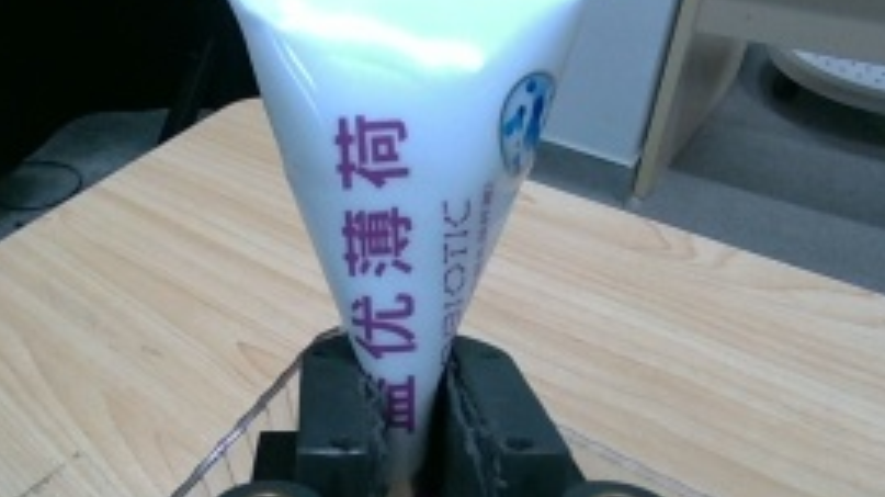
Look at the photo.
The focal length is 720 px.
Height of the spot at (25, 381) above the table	0.0 cm
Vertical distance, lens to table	21.8 cm
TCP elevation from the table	13.3 cm
